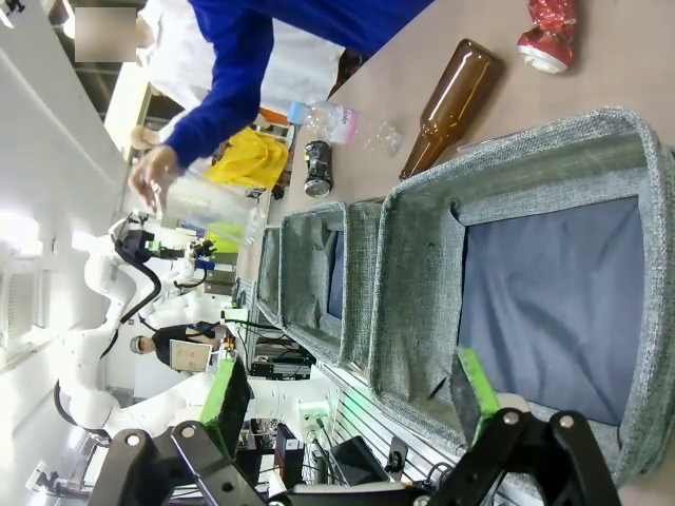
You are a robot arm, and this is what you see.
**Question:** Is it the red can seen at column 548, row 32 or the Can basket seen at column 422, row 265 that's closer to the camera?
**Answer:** the red can

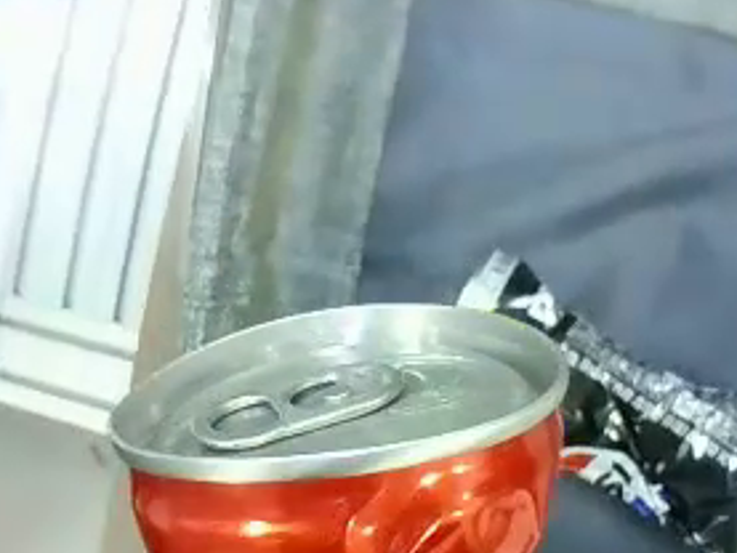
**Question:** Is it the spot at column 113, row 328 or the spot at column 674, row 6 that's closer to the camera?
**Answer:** the spot at column 674, row 6

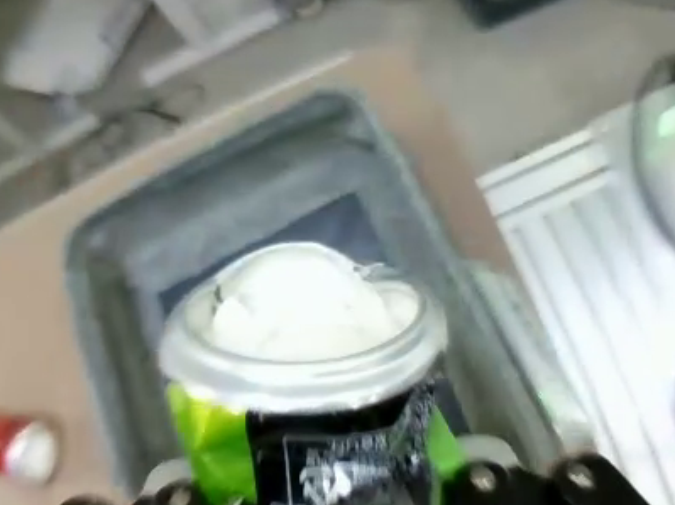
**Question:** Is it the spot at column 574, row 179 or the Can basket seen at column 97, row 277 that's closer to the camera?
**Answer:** the Can basket seen at column 97, row 277

